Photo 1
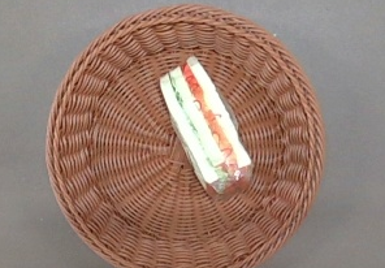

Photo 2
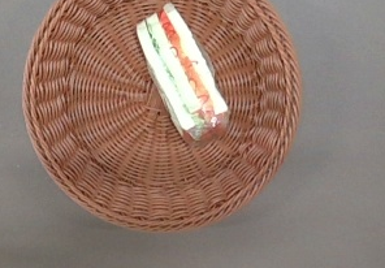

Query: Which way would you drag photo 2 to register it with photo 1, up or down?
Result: down
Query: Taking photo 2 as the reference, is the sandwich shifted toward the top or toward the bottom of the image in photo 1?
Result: toward the bottom
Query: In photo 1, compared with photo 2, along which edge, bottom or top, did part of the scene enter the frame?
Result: top
